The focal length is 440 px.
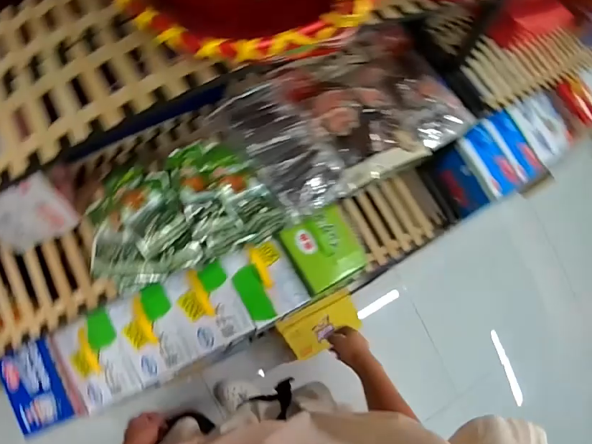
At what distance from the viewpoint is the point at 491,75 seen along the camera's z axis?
3.349 ft

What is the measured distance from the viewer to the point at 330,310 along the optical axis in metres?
1.263

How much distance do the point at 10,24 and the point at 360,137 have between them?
24.56 inches

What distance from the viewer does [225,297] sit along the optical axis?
0.917 metres

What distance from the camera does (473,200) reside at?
1118 mm

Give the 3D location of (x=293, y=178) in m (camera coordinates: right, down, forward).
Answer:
(-0.004, -0.076, 0.771)

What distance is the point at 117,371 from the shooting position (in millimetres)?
826

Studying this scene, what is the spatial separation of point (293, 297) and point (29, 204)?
57.1 centimetres

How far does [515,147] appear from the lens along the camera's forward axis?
3.572 feet

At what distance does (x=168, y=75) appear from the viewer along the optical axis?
1.631 feet

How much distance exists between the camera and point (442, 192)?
114.5cm

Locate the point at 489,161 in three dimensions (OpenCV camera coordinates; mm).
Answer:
(510, -168, 1060)

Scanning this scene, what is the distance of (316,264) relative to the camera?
934 mm

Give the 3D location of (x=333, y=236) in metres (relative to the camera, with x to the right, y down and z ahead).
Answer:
(0.082, 0.030, 0.960)

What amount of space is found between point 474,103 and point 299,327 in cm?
78.4
